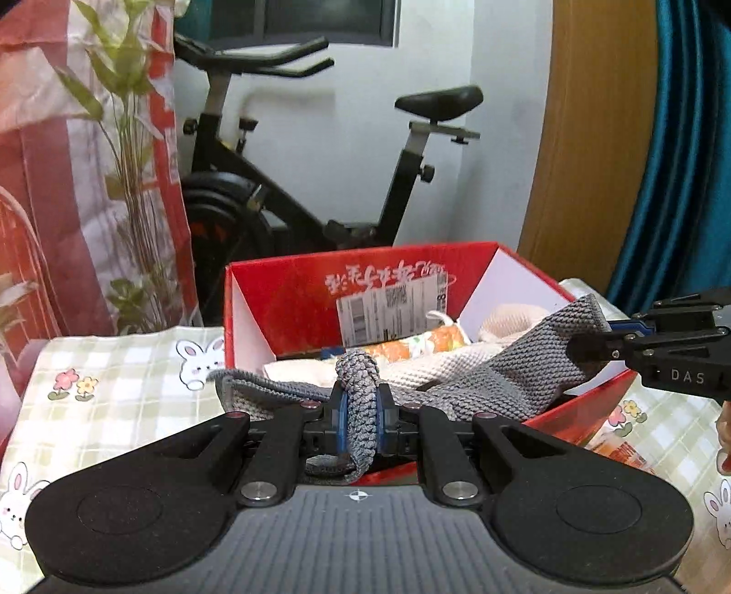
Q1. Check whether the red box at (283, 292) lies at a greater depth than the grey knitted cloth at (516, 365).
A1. Yes.

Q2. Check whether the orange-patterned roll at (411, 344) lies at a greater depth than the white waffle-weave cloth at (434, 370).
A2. Yes.

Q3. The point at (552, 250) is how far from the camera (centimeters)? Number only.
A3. 69.8

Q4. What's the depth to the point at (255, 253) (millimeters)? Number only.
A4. 1010

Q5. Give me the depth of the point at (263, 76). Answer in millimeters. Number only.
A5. 945

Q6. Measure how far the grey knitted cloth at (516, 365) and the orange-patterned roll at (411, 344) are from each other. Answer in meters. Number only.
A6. 0.124

